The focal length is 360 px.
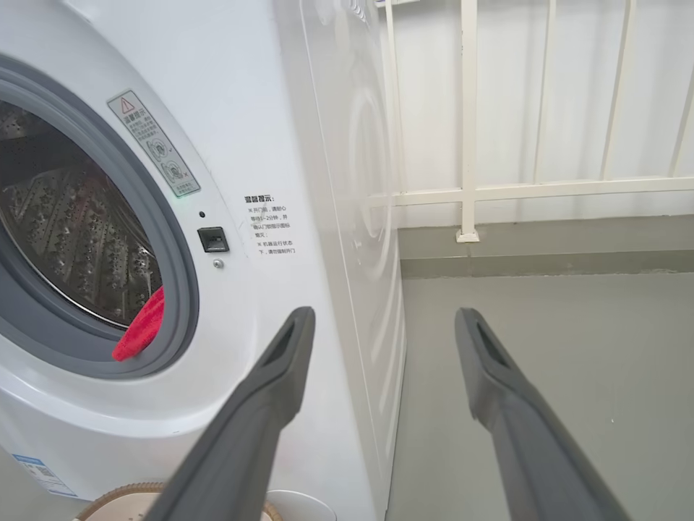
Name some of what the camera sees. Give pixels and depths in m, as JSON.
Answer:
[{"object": "clothes", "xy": [143, 328], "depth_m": 0.405}, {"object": "white railing", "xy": [467, 188], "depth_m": 1.175}]

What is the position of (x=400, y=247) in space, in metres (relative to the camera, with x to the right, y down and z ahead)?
(0.191, -0.046, 1.262)

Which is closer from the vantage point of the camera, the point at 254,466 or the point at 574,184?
the point at 254,466

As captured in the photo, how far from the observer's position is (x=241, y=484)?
0.193 feet

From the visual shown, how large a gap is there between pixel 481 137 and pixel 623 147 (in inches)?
17.62

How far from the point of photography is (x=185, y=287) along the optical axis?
0.349m

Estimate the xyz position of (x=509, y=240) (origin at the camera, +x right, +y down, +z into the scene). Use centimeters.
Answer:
(55.9, -6.9, 119.5)

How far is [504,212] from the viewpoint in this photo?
4.314ft

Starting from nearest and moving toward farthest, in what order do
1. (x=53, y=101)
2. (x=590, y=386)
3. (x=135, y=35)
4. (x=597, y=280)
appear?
(x=135, y=35), (x=53, y=101), (x=590, y=386), (x=597, y=280)

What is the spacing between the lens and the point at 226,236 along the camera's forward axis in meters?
0.315

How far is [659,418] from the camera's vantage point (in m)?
0.579

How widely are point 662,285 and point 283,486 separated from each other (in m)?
1.138

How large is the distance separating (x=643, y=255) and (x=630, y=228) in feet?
0.618

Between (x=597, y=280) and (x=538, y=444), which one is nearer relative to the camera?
(x=538, y=444)

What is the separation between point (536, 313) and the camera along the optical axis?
0.925 metres

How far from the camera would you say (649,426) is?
57.0 centimetres

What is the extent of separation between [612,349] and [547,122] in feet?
2.454

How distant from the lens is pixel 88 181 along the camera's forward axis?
71.7 centimetres
